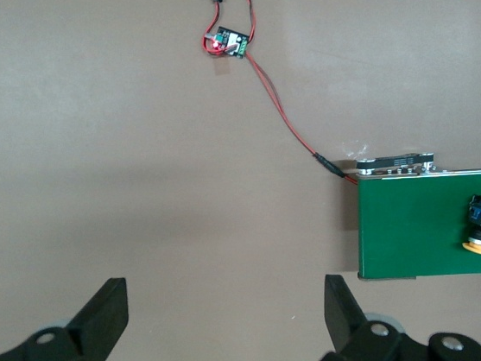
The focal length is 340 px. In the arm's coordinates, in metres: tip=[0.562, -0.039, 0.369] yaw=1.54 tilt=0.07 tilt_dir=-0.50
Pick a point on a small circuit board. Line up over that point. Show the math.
Small circuit board: at (227, 37)
Where the gripper would land: (249, 161)
Error right in the image ≈ -0.029 m
Error up in the image ≈ 0.190 m
Image right, in the arm's axes = (cos(yaw), sin(yaw)) = (cos(1.54), sin(1.54)) = (0.031, 1.000)
Image up, in the arm's axes = (-sin(yaw), cos(yaw)) = (-1.000, 0.031)
Move = error right × image right + error up × image up = -0.029 × (0.031, 1.000) + 0.190 × (-1.000, 0.031) = (-0.191, -0.023) m
New position = tip + move = (0.562, -0.039) + (-0.191, -0.023) = (0.371, -0.062) m
Length of the move = √((-0.191)² + (-0.023)²) = 0.192 m
Lined up already (within 0.02 m)? 0.192 ≥ 0.02, so no
